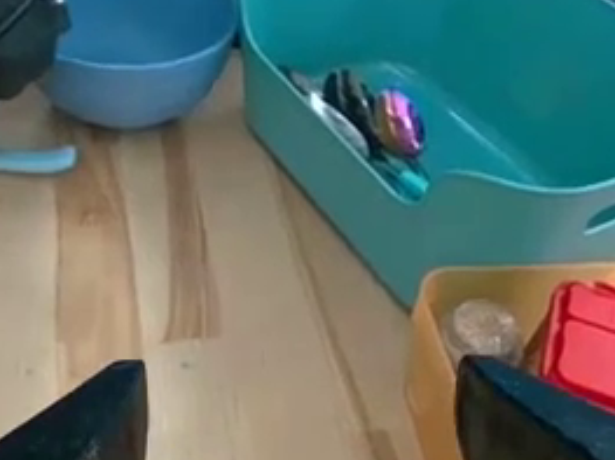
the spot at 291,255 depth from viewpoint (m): 0.445
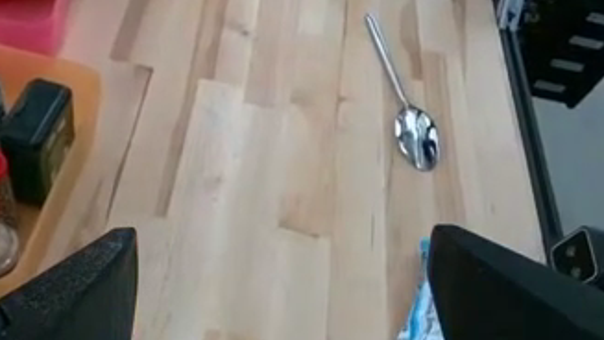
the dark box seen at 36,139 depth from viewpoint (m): 0.374
